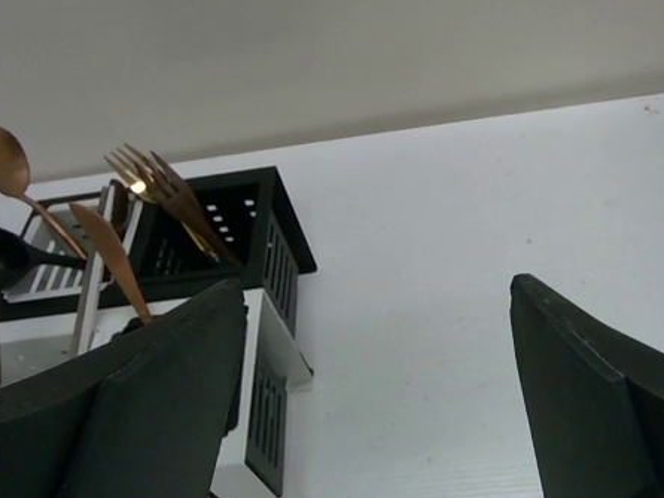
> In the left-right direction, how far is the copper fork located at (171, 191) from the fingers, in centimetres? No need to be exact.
left by 15 cm
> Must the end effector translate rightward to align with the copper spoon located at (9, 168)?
no
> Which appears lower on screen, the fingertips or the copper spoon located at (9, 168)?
the fingertips
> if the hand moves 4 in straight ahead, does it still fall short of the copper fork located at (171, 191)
yes
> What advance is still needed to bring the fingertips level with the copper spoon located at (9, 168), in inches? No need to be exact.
9 in
